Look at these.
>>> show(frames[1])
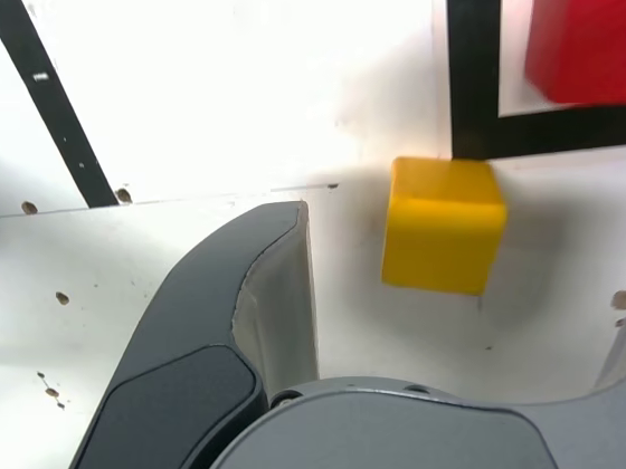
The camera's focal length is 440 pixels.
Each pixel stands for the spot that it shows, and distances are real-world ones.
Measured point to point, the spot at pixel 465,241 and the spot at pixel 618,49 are 2.7 inches apart.
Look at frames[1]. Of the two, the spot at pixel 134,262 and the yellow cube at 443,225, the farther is the spot at pixel 134,262.
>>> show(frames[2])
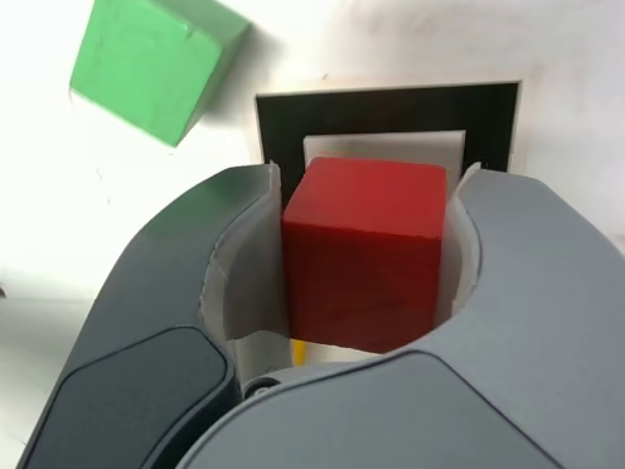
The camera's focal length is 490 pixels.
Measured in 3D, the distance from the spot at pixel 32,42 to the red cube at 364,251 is 6.4 inches.
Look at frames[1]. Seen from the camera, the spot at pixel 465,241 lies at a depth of 6.0 inches.
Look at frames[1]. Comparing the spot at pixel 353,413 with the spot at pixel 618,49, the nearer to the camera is the spot at pixel 353,413.
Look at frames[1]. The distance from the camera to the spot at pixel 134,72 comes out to 7.5 inches.
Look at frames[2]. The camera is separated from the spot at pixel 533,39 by 6.7 inches.
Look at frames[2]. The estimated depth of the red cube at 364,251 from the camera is 4.6 inches.
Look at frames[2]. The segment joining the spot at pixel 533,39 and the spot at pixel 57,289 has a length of 9.9 inches.
